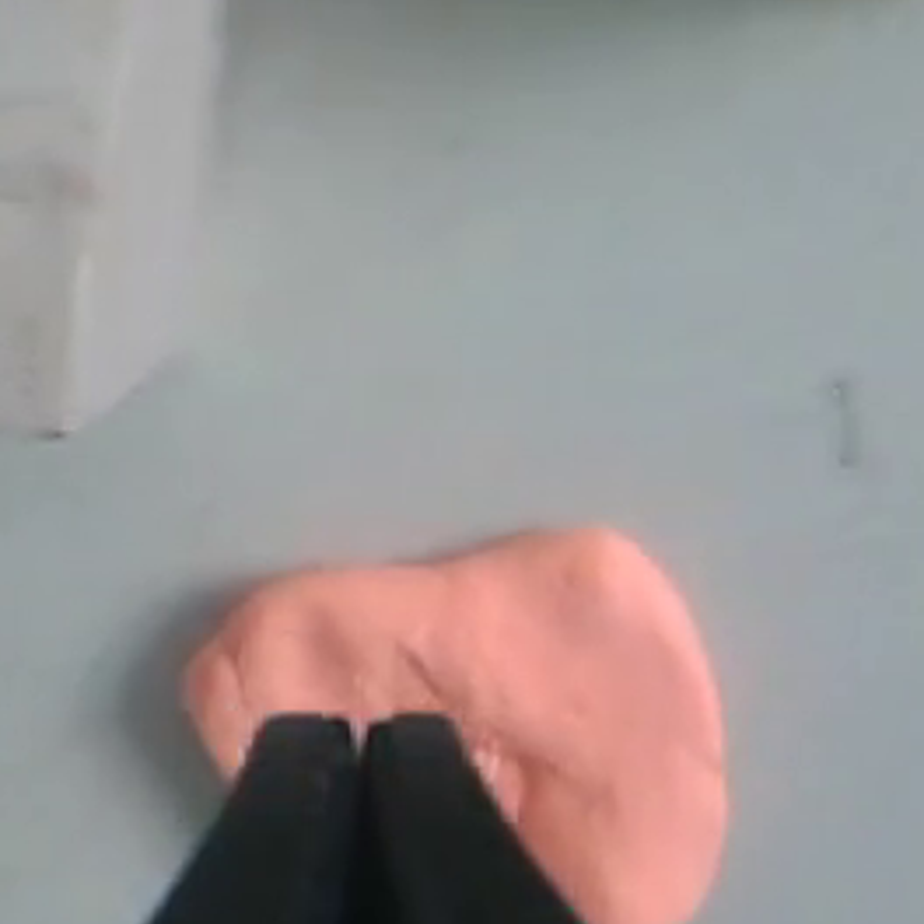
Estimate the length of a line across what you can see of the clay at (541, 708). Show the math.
Actual size ≈ 5.8 cm
Opposite edges: (273, 584), (724, 794)
Size in the image = √((724 − 273)² + (794 − 584)²) = 497 px
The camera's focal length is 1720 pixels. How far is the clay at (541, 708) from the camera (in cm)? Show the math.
Depth = focal length × actual size ÷ size in the image = 1720 × 5.8 ÷ 497 = 20.1 cm
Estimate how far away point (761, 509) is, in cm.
20.4
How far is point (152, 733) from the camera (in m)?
0.218
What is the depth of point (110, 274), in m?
0.156
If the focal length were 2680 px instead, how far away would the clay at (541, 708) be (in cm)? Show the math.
Depth = focal length × actual size ÷ size in the image = 2680 × 5.8 ÷ 497 = 31.3 cm
